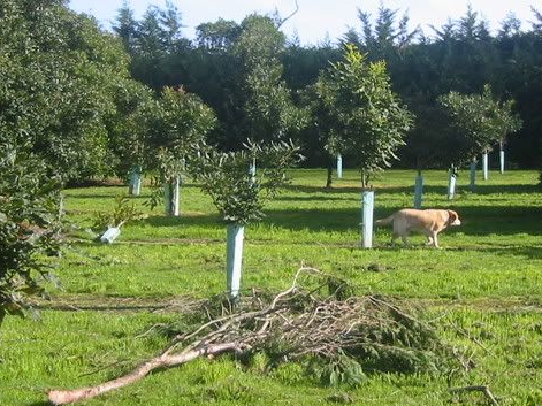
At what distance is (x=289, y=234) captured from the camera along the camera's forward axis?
81.4ft

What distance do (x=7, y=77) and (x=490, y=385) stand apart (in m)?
17.6

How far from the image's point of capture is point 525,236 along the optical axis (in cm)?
2549

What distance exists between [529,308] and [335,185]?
35.1 meters

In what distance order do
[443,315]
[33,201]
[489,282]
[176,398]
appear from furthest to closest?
1. [489,282]
2. [443,315]
3. [176,398]
4. [33,201]

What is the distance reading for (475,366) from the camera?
10542 millimetres

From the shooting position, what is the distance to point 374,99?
2412 cm

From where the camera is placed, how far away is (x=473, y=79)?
6471 centimetres

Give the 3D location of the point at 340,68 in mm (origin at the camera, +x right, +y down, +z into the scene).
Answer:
(1797, -3502, 25518)

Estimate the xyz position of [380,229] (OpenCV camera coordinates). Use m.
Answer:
(2.99, 0.72, 26.85)

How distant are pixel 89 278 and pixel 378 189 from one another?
2958cm

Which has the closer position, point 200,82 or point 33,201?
point 33,201

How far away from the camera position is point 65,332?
1248 centimetres

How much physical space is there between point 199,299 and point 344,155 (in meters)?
12.6

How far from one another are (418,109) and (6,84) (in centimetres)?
2208

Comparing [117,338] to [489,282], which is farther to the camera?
[489,282]

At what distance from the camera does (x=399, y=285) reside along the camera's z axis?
53.6ft

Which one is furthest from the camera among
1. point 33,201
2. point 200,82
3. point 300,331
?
point 200,82

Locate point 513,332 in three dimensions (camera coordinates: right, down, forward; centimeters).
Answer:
(306, 164, 1231)

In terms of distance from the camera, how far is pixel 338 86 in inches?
990

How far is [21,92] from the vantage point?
82.2ft

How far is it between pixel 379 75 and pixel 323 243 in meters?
4.58

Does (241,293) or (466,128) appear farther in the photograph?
(466,128)
